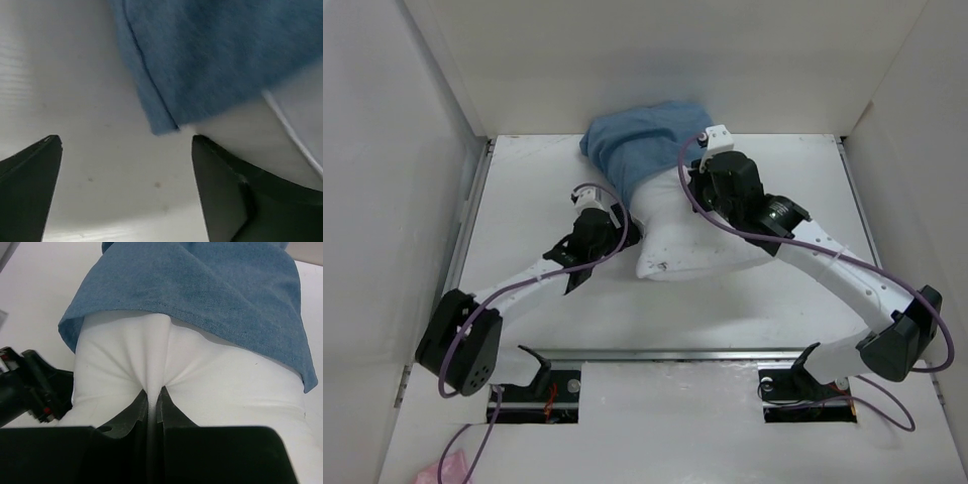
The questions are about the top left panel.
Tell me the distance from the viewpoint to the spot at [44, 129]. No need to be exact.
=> 22 cm
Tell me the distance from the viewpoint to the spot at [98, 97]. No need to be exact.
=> 25 cm
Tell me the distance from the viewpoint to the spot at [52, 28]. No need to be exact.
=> 23 cm
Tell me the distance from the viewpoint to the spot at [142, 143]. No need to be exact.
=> 27 cm
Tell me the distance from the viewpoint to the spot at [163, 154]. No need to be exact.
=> 28 cm
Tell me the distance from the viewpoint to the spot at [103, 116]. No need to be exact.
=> 25 cm
